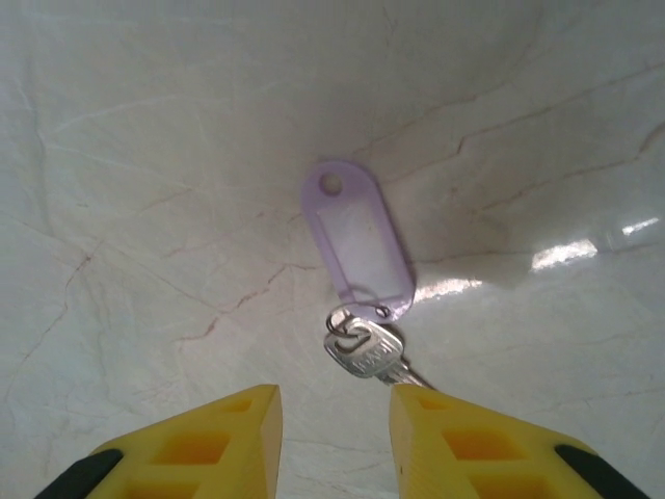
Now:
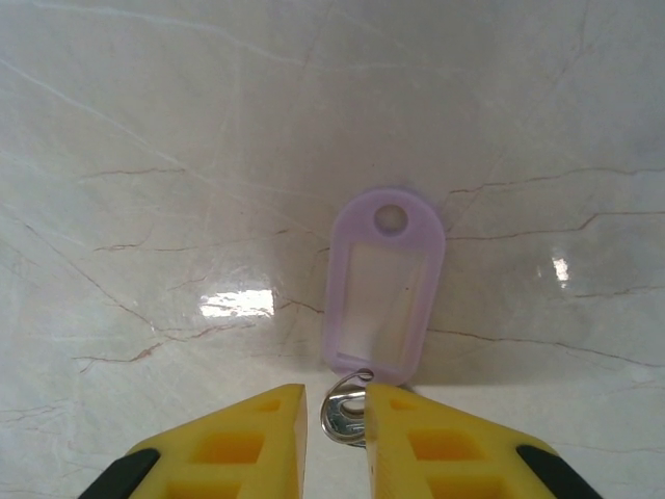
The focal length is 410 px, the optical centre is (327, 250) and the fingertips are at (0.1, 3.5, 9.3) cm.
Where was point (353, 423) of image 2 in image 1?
[356, 359]
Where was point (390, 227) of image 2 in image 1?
[335, 188]
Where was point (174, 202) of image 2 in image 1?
[192, 212]
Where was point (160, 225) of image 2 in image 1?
[190, 230]
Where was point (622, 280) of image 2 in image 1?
[511, 184]
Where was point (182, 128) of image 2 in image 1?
[180, 162]
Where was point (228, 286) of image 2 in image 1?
[242, 263]
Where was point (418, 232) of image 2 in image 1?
[352, 185]
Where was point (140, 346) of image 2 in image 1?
[206, 323]
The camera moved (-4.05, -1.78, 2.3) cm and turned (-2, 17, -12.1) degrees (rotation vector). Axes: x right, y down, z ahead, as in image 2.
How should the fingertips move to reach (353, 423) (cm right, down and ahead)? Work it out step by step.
Match in image 1: (356, 359)
Lens distortion: small
Corrected for the turn = (356, 359) rotated by (2, -17, 12.1) degrees = (211, 338)
Parallax in x = 211 − 353 = -142 px
Pixels from centre = 211 − 327 = -116 px
Depth = (focal length × move right − pixels from centre × move ahead) ÷ parallax = (410 × (-4.05) − (-116) × 2.3) ÷ (-142) = (-1660.5 − (-266.8)) ÷ (-142) = -1393.7 ÷ (-142) = 9.8 cm
Right of the camera = (x − centre x) × depth ÷ focal length = (353 − 327) × 9.8 ÷ 410 = 0.6 cm
Down from the camera = (y − centre y) × depth ÷ focal length = (423 − 250) × 9.8 ÷ 410 = 4.1 cm
Offset = (right, down, depth) − fingertips = (0.6, 4.1, 9.8) − (0.1, 3.5, 9.3) = (0.5, 0.6, 0.5) cm
Between the fingers? yes
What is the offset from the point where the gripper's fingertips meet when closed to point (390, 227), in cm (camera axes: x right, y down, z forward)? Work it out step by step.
Match in image 1: (335, 188)
Lens distortion: small
Corrected for the turn = (335, 188) rotated by (2, -17, 12.1) degrees = (226, 161)
Parallax in x = 226 − 390 = -164 px
Pixels from centre = 226 − 327 = -101 px
Depth = (focal length × move right − pixels from centre × move ahead) ÷ parallax = (410 × (-4.05) − (-101) × 2.3) ÷ (-164) = (-1660.5 − (-232.3)) ÷ (-164) = -1428.2 ÷ (-164) = 8.7 cm
Right of the camera = (x − centre x) × depth ÷ focal length = (390 − 327) × 8.7 ÷ 410 = 1.3 cm
Down from the camera = (y − centre y) × depth ÷ focal length = (227 − 250) × 8.7 ÷ 410 = -0.5 cm
Offset = (right, down, depth) − fingertips = (1.3, -0.5, 8.7) − (0.1, 3.5, 9.3) = (1.2, -4.0, -0.6) cm
Between the fingers? no
